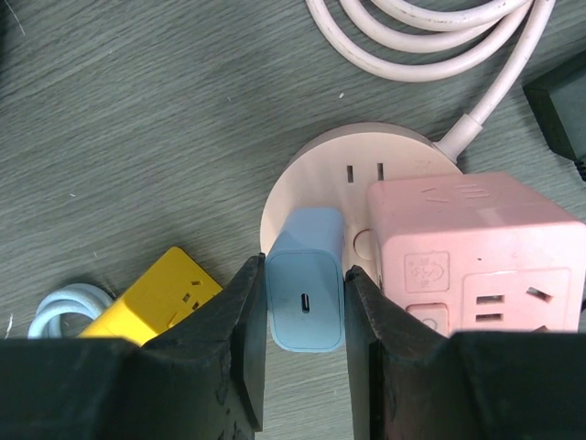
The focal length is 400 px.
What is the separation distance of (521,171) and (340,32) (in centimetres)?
10.7

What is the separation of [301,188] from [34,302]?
19.4cm

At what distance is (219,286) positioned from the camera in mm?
226

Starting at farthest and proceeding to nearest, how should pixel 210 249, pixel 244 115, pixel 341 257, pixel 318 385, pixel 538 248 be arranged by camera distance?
1. pixel 318 385
2. pixel 210 249
3. pixel 244 115
4. pixel 341 257
5. pixel 538 248

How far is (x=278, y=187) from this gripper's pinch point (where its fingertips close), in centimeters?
4.3

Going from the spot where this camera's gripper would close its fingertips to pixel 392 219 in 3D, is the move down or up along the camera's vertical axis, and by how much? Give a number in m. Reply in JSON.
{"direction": "up", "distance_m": 0.020}

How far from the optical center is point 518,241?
0.348ft

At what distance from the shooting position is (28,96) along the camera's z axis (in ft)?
0.68

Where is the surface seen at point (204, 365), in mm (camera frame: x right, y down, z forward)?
(-14, 24, 65)

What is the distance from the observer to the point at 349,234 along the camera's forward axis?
0.17 m

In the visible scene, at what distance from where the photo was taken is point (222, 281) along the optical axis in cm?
22.8

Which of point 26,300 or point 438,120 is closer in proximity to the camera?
point 438,120

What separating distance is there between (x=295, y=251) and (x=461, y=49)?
11.7 centimetres

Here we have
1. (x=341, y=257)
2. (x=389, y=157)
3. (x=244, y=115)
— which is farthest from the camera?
(x=244, y=115)

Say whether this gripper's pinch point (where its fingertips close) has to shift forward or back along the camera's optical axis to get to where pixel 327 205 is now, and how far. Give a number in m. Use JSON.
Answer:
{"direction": "forward", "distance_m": 0.023}

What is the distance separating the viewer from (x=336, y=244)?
0.458 ft

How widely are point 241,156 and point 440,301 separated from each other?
4.85 inches

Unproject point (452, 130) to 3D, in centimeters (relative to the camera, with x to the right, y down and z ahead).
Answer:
(6.9, -3.9, 16.7)

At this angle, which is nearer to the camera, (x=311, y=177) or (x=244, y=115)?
(x=311, y=177)

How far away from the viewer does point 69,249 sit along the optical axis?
235 mm

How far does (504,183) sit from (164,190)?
16.2 centimetres

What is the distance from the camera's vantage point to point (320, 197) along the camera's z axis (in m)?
0.17

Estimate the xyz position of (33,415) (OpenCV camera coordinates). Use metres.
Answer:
(-0.020, 0.015, 0.032)

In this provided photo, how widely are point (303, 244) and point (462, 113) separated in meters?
0.10

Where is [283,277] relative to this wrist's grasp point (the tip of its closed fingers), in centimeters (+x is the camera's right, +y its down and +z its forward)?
(-1.0, 0.0, -1.3)

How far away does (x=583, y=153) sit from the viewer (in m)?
0.15

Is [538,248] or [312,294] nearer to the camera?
[538,248]
